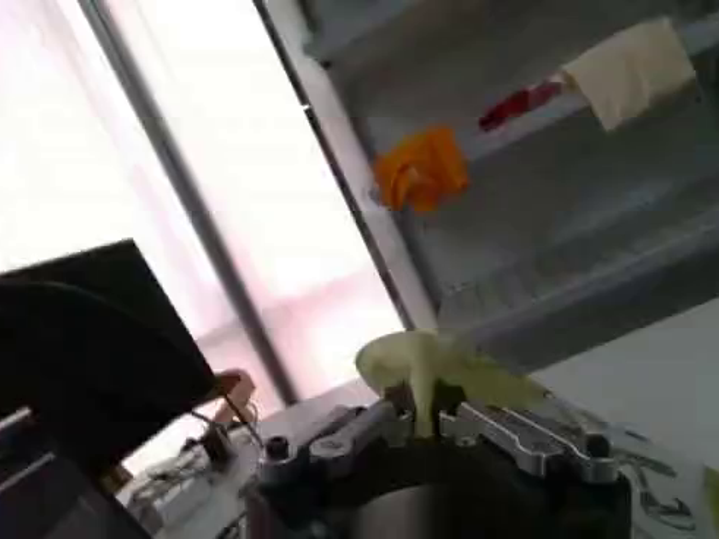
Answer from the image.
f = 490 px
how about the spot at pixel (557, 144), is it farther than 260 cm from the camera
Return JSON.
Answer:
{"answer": false}
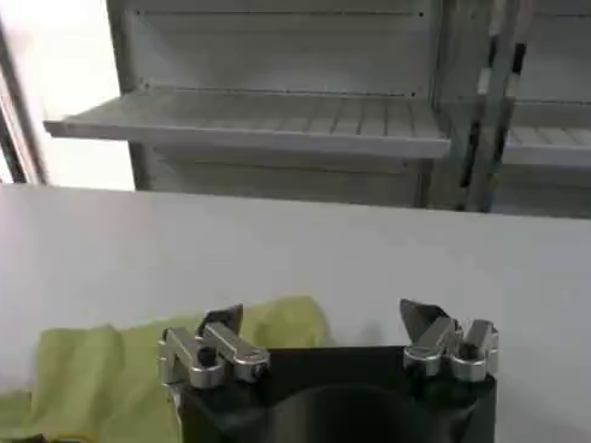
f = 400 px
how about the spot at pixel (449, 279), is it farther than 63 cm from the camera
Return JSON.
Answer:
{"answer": false}
